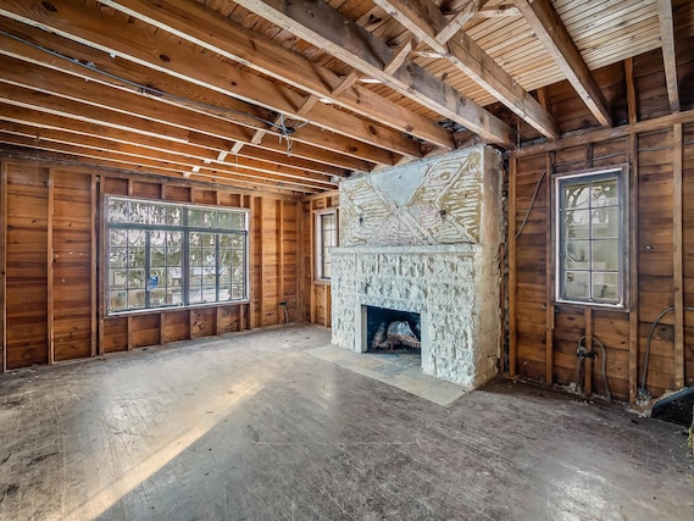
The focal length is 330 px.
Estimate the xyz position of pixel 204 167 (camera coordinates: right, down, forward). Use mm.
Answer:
(-2131, -1378, 4855)

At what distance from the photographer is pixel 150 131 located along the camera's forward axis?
331cm

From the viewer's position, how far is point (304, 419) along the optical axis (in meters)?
2.96

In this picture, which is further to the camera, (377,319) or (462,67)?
(377,319)

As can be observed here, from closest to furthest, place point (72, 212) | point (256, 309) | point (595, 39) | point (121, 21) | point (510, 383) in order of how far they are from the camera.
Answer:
point (121, 21), point (595, 39), point (510, 383), point (72, 212), point (256, 309)

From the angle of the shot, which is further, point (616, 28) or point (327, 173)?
point (327, 173)

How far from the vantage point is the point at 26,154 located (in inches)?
162

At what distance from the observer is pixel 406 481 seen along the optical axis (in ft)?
7.13

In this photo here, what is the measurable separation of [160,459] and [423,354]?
2930 mm

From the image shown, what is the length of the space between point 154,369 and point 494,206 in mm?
4735

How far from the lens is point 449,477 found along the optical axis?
2.21m

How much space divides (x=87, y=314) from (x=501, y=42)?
19.2 ft

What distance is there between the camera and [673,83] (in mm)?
2552

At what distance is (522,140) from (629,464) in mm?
3189

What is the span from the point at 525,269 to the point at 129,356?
18.0ft

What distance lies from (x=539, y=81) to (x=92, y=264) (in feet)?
19.3

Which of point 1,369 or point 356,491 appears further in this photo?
point 1,369

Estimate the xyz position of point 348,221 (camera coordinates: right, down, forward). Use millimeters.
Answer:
(9, -629, 5352)

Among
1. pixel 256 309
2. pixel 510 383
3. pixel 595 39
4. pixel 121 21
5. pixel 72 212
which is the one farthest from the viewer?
pixel 256 309

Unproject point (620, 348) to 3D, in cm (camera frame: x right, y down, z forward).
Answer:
(266, 86, 333)

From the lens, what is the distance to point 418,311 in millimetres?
4227

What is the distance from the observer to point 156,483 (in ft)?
6.87

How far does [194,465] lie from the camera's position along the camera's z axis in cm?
229
